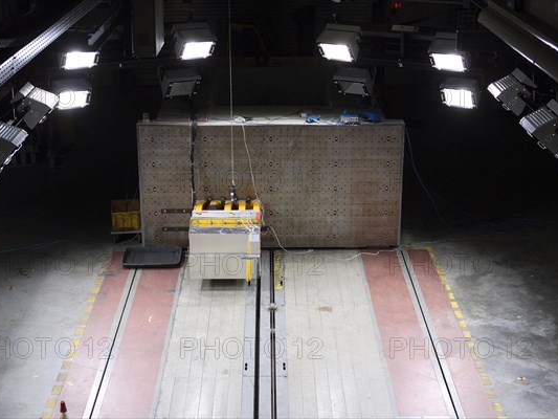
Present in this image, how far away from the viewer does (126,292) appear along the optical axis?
39.2 feet

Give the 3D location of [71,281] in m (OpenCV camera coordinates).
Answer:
(-2.78, 0.96, 12.28)

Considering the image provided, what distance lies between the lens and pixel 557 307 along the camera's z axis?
1146 centimetres

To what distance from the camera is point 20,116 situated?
9.95 meters

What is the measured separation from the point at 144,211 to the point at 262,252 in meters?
1.77

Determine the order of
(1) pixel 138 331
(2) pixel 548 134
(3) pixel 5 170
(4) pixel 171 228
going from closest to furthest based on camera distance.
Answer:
(2) pixel 548 134 → (1) pixel 138 331 → (4) pixel 171 228 → (3) pixel 5 170

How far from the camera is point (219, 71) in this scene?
15238mm

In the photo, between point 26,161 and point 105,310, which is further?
point 26,161

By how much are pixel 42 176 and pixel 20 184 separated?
20.9 inches

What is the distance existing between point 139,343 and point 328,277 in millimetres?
2899

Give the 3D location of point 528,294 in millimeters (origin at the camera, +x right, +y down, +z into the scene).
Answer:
(3225, 1104, 11839)

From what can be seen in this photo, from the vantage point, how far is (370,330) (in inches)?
432

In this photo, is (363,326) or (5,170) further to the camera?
(5,170)

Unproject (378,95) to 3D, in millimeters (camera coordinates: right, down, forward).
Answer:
(1547, -1767, 14236)

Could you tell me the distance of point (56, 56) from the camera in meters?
11.7

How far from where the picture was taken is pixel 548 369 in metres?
10.1

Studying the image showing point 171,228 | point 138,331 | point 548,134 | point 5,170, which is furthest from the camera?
point 5,170

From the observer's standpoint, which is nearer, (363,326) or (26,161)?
(363,326)

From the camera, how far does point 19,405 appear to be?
9472 mm

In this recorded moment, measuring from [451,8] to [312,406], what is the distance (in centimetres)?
1162

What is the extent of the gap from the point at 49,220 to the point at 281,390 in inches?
241

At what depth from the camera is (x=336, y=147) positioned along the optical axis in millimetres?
12747

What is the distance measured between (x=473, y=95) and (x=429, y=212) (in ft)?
10.3
